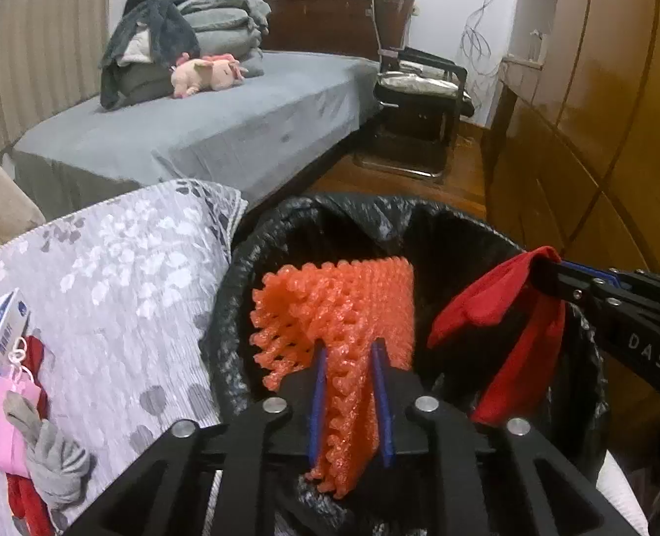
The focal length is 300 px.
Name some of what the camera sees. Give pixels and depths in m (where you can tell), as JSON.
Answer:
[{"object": "grey floral quilt", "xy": [128, 269], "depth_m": 0.252}, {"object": "red cloth", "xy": [497, 308], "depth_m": 0.134}, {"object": "white box", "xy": [0, 328]}, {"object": "black bag", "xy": [349, 205], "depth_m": 0.286}, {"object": "grey glove", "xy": [54, 456]}, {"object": "orange foam net", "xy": [344, 298]}]

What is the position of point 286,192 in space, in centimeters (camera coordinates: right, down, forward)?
(-16.5, -28.5, 110.7)

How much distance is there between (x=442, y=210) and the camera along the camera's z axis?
0.320m

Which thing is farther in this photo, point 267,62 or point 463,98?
point 267,62

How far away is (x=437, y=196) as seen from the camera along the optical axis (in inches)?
53.23

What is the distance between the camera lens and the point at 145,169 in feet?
1.726

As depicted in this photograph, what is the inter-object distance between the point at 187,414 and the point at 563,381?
0.319 m

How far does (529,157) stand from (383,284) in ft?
3.189

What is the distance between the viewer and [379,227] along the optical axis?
0.289 meters

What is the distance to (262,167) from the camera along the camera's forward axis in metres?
0.898

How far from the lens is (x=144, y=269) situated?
251mm

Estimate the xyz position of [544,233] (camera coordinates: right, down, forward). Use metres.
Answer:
(0.506, -0.083, 0.579)

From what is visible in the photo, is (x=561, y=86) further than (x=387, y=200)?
Yes

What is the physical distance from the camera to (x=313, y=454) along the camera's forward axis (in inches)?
2.53

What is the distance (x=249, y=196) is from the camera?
872 mm

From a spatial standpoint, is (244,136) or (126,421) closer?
(126,421)

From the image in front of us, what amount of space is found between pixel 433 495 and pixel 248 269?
196 mm

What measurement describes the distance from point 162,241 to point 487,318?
296 mm
